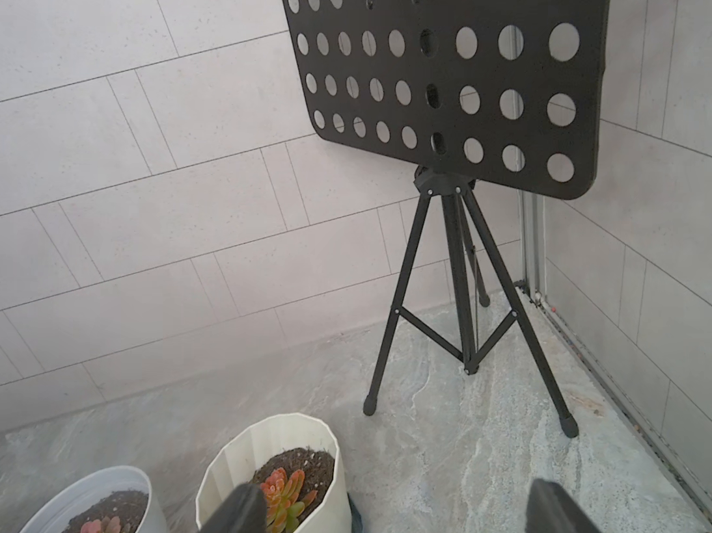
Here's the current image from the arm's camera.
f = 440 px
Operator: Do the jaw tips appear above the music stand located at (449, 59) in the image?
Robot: No
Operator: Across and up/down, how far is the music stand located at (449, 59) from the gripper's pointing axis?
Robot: 4.4 centimeters right, 5.8 centimeters up
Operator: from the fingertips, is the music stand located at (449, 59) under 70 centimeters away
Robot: Yes
